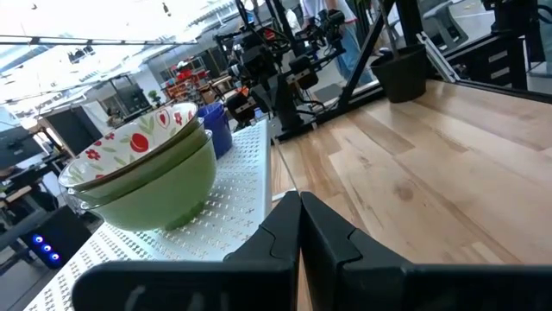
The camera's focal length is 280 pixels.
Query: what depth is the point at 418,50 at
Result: Around 60.6 cm.
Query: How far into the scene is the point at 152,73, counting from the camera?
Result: 457.2 cm from the camera.
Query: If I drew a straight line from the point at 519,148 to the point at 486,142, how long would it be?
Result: ~3.7 cm
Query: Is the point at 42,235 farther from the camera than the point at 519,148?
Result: Yes.
